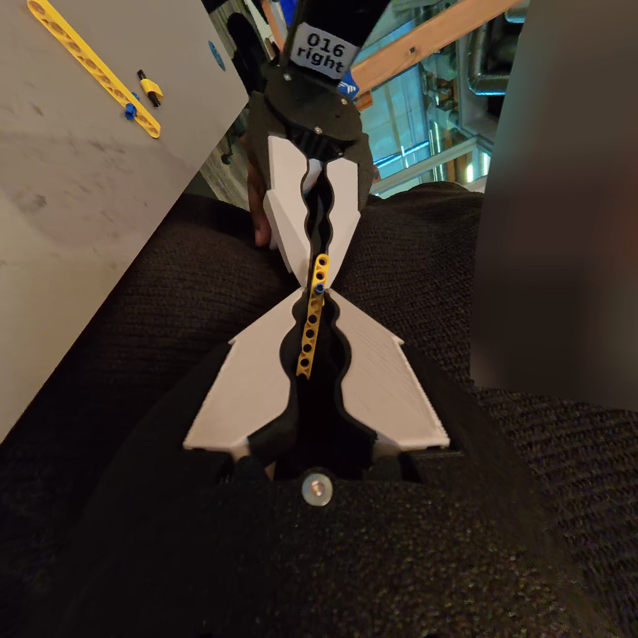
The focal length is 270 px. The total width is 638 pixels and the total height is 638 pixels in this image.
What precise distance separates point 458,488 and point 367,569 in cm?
2.6

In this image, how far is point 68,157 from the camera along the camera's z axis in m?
0.13

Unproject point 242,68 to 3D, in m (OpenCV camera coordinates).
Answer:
(-0.484, -1.581, 1.690)

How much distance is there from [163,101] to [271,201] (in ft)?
0.52

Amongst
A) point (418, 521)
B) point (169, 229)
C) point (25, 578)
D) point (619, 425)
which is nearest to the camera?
point (418, 521)

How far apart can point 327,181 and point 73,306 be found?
0.505ft

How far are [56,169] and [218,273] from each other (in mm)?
82

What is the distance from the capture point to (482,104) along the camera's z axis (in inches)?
132.04

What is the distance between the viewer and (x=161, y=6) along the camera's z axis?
0.883 ft

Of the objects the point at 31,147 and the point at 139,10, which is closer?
the point at 31,147

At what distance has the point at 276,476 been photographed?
0.13m

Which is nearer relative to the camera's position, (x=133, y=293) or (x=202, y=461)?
(x=202, y=461)

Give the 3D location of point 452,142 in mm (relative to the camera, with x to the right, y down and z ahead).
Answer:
(2012, -2659, 4038)

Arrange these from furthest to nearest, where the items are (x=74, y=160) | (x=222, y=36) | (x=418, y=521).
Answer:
(x=222, y=36), (x=74, y=160), (x=418, y=521)

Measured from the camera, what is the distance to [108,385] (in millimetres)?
110

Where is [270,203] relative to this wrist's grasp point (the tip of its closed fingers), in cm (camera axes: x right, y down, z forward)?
(-2.9, -5.5, 0.8)

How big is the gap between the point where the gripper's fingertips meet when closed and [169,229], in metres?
0.11

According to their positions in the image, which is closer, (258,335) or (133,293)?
(258,335)

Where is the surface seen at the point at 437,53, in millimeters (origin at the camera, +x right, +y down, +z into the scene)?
(1707, -3833, 3867)

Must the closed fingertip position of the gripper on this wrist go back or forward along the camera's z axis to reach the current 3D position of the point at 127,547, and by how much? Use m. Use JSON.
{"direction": "back", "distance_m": 0.108}

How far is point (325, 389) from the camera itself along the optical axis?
14.7 centimetres

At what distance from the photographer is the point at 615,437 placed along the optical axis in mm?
109

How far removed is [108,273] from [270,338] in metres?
0.10

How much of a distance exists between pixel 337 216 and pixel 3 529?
0.635 feet

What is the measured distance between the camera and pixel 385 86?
4.62m

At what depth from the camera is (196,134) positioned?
255 mm

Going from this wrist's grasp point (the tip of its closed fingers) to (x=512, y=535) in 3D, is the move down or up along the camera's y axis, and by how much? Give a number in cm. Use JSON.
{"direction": "down", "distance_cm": 5.4}
